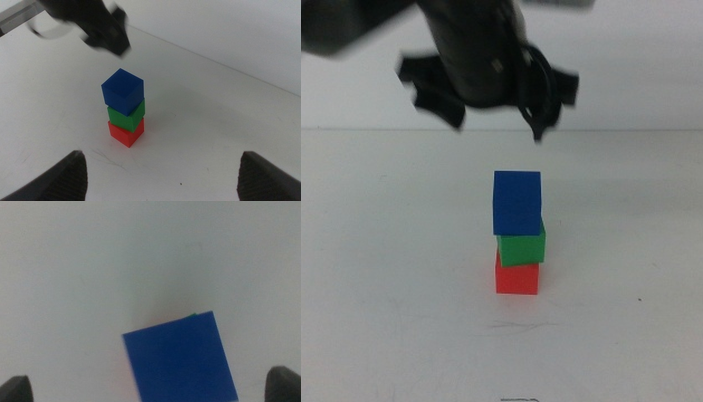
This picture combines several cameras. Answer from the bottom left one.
Operator: how much further forward from the gripper tips to the blue cube @ (178, 366)
Robot: 81 mm
Operator: How should I move, left or right, to get my gripper in line with the blue cube @ (178, 366)?
Robot: right
